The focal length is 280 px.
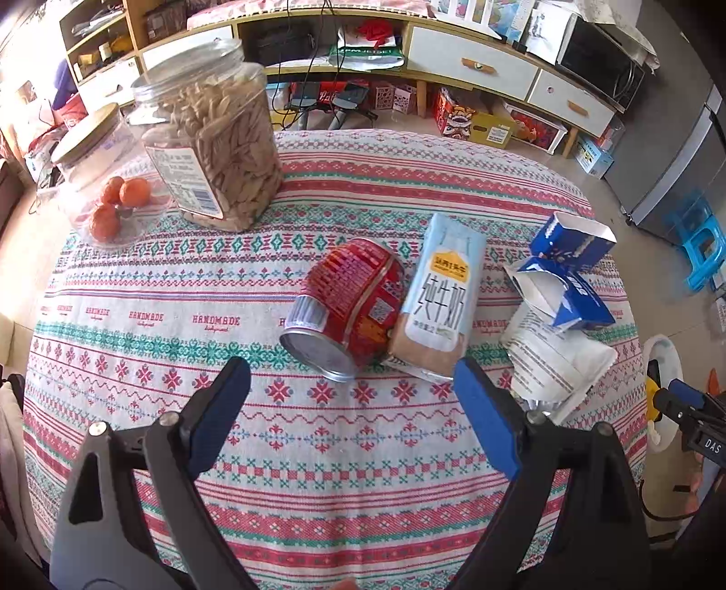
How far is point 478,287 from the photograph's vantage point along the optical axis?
0.183 m

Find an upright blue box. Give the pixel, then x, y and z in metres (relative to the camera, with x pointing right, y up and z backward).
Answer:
(572, 241), at (0.206, 0.041, -0.197)

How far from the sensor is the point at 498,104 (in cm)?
83.9

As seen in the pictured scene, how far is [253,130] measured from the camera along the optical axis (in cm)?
17.9

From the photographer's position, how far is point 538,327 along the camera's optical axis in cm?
17.7

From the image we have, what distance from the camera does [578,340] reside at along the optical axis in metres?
0.154

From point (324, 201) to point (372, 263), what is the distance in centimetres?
9.9

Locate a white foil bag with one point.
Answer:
(558,359)

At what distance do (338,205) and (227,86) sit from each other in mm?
141

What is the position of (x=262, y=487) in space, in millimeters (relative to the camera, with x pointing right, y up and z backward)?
(-57, -130, -139)

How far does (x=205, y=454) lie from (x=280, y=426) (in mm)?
104

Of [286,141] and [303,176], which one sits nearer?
[303,176]

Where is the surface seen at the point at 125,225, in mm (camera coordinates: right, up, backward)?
(-248, 66, -228)

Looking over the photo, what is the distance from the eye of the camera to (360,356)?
152 millimetres

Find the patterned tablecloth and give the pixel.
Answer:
[318,454]

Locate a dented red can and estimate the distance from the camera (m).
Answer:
(350,304), 0.171 m

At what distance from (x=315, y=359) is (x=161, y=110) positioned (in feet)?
0.632

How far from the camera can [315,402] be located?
168mm

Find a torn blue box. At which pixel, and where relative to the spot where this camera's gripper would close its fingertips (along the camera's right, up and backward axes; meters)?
(563, 295), offset (0.158, 0.027, -0.033)

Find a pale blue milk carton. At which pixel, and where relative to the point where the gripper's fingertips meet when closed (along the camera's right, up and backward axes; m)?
(440,295), offset (0.058, 0.028, -0.042)

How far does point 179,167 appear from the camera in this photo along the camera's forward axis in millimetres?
160

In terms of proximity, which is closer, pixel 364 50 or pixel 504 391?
pixel 504 391

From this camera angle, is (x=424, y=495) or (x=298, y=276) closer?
(x=424, y=495)
